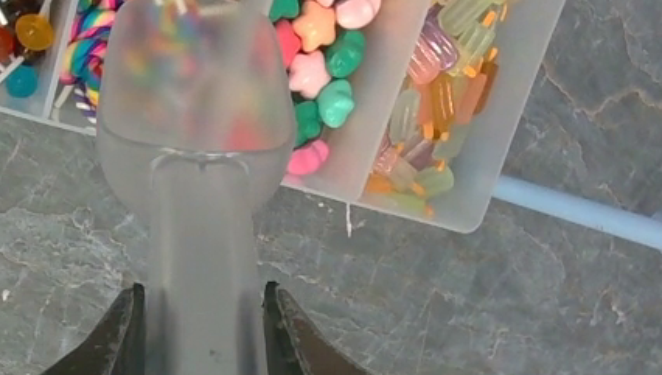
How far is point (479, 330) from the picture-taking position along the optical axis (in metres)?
0.453

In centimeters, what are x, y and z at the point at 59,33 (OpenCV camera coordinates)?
(-10.2, -5.8, 24.3)

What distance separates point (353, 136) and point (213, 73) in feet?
0.562

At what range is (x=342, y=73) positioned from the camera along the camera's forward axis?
1.089ft

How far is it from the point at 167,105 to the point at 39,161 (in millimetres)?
168

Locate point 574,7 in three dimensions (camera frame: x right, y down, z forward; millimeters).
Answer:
(137, -103, 422)

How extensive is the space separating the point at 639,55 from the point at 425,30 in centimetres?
18.4

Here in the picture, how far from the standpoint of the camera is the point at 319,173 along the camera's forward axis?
0.335 m

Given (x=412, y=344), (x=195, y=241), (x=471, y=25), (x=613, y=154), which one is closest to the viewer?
(x=195, y=241)

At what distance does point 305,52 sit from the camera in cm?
33.0

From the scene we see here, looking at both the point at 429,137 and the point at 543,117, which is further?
the point at 543,117

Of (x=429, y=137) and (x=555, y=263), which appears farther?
(x=555, y=263)

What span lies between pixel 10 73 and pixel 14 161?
0.160 ft

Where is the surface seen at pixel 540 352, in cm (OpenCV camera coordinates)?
(14.1, 11.4, 48.6)

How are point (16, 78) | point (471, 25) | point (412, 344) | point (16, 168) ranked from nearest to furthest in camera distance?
point (16, 78) < point (16, 168) < point (471, 25) < point (412, 344)

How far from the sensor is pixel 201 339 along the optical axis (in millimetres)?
123

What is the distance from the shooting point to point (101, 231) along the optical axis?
31.5cm

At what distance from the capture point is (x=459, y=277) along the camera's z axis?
0.432 metres

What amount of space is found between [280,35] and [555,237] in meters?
0.244

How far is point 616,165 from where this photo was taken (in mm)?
471

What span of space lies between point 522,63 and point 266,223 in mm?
149

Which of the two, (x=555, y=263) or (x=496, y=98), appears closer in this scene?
(x=496, y=98)

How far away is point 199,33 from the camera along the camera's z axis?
6.62 inches
